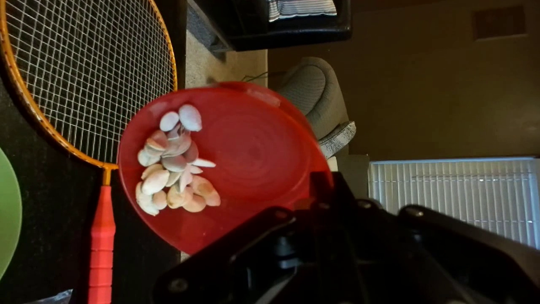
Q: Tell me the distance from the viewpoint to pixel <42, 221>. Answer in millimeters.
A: Around 315 mm.
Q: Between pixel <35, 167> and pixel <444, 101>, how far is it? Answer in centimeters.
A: Around 259.2 cm.
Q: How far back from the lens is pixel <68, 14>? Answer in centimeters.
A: Around 35.1 cm.
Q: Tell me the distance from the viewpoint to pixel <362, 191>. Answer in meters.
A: Around 2.223 m.
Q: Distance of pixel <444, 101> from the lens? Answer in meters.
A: Around 2.352 m.
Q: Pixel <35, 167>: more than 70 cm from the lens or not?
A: No.
